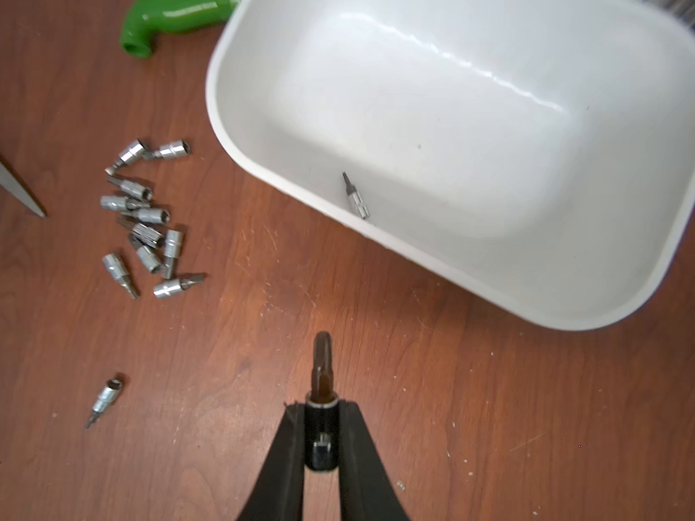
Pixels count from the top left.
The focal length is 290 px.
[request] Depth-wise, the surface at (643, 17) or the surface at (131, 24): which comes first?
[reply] The surface at (643, 17)
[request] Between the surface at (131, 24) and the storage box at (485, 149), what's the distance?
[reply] 0.260m
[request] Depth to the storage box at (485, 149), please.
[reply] 0.214m
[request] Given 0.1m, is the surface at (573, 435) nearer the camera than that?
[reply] No
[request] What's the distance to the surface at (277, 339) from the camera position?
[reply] 0.198m
